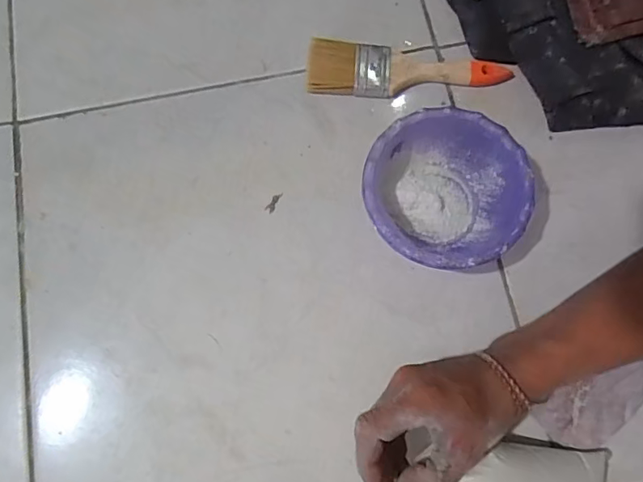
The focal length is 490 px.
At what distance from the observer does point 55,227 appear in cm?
43.0

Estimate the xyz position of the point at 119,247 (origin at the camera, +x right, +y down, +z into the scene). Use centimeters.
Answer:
(-17.6, 0.6, 42.6)

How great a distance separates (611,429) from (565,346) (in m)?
0.121

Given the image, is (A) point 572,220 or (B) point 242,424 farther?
(A) point 572,220

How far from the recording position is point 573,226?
0.429 m

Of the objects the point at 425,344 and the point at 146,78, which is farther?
the point at 146,78

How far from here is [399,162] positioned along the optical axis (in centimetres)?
43.0

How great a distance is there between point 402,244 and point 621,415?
0.709ft

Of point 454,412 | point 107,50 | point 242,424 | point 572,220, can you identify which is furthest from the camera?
point 107,50

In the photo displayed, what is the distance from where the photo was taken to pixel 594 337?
12.22 inches

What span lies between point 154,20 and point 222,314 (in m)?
0.301

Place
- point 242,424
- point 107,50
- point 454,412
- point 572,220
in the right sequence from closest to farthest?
point 454,412, point 242,424, point 572,220, point 107,50

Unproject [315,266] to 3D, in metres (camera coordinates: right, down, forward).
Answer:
(-0.006, 0.022, 0.424)

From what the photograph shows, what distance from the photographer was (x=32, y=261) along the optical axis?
0.423 m

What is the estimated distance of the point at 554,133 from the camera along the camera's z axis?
0.446 m

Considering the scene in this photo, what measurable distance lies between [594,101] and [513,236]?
0.155 metres

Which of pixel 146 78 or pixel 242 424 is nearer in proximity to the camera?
pixel 242 424

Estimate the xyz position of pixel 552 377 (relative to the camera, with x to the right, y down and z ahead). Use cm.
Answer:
(15.1, 8.9, 32.4)

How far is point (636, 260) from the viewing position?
0.325 m

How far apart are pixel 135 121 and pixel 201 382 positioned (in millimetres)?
245

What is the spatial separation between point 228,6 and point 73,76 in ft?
0.538

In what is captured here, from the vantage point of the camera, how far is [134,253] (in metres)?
0.425

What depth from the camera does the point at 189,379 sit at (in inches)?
15.71
